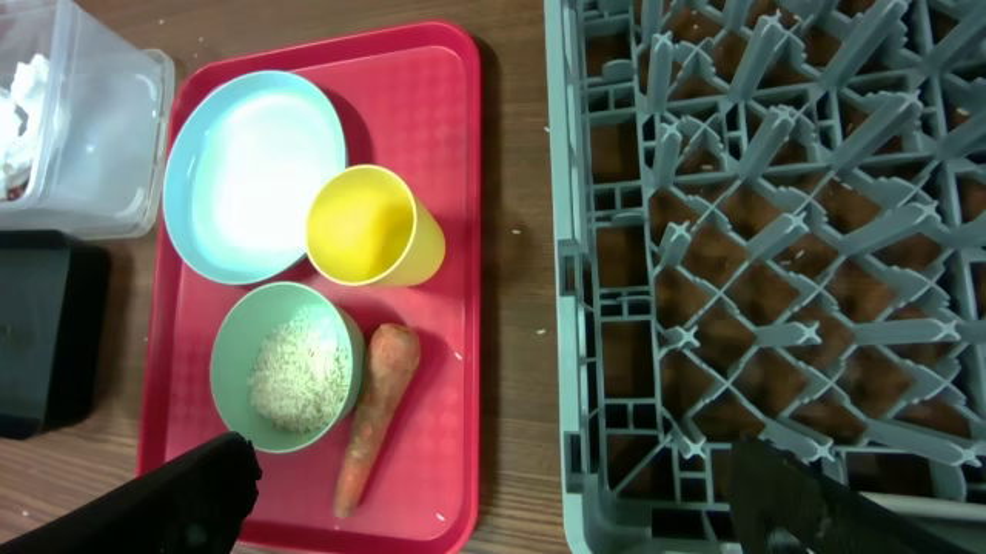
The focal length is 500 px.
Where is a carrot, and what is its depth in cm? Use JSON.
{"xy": [395, 347], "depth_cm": 34.0}
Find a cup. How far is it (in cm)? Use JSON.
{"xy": [375, 231], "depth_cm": 36.7}
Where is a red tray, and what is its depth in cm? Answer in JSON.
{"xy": [395, 76], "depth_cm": 41.1}
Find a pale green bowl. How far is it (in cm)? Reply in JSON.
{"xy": [271, 305], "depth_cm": 37.3}
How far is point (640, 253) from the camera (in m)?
0.336
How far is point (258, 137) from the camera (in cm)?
44.0
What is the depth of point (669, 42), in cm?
25.8
